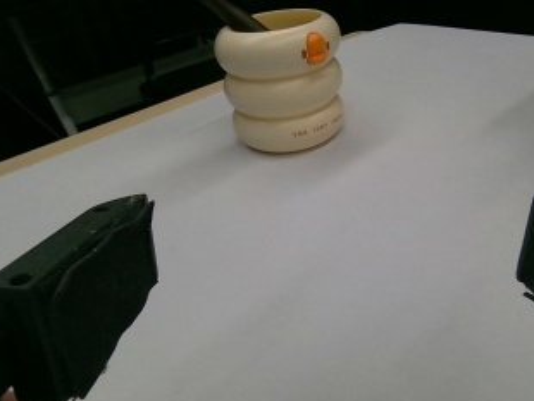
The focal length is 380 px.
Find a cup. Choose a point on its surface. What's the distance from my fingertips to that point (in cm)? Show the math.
Where the fingertips would meet: pixel (343, 213), depth: about 11.2 cm
Cup: pixel (281, 64), depth: about 27.6 cm
Forward = object depth - fingertip depth = 27.6 - 11.2 = 16.4 cm
Right of the fingertips: about -3.1 cm
Down from the fingertips: about -10.7 cm
Distance = sqrt(forward^2 + right^2 + down^2) = sqrt(16.4^2 + (-3.1)^2 + (-10.7)^2) = 19.8 cm
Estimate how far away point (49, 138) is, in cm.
160.4
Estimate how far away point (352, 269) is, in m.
0.216
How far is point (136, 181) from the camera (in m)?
0.319
